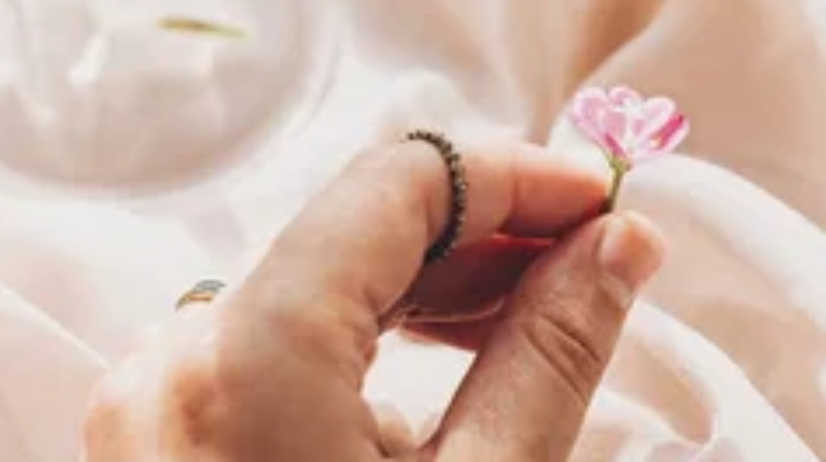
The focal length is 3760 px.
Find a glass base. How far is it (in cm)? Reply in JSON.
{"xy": [92, 33], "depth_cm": 69.9}
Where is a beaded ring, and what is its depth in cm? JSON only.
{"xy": [453, 194], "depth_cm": 57.4}
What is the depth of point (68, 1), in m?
0.703
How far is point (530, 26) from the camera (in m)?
0.683
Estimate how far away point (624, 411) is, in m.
0.617
